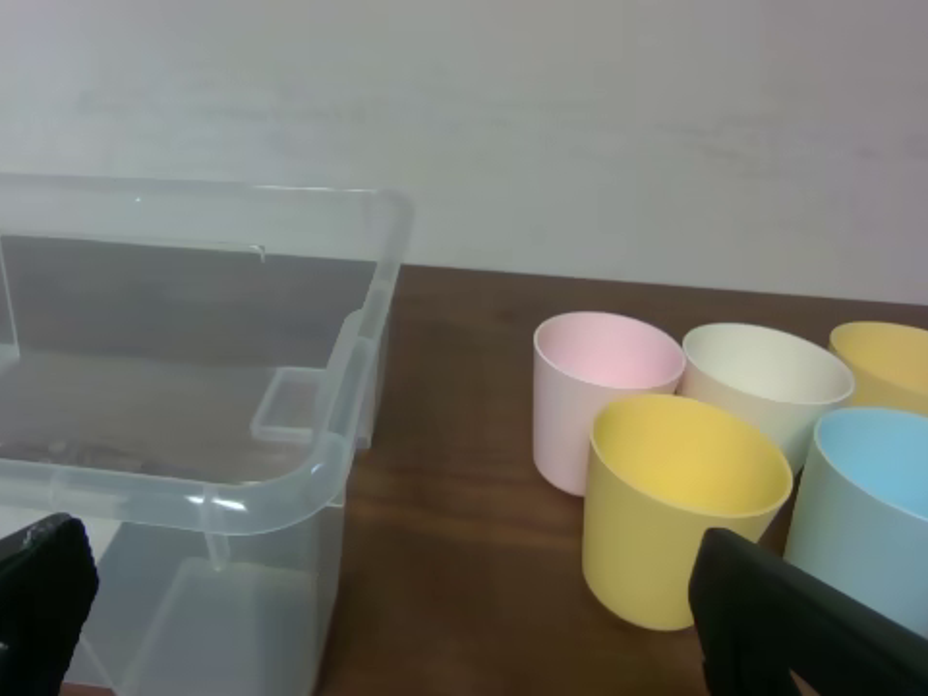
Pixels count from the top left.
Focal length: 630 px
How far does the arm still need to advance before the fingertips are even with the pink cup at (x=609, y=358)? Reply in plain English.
The approach-axis offset between the TCP and the pink cup at (x=609, y=358) is 24.7 cm.
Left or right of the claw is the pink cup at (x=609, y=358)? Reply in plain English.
For alignment with the pink cup at (x=609, y=358), the direction of travel is right.
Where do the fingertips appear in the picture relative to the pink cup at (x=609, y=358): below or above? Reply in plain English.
In the picture, the fingertips are below the pink cup at (x=609, y=358).
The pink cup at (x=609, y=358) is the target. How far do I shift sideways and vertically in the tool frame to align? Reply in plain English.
The sideways and vertical offset from the gripper's axis to the pink cup at (x=609, y=358) is 12.6 cm to the right and 8.2 cm down.
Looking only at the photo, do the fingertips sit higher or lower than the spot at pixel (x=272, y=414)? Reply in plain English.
The fingertips are lower in the photo.
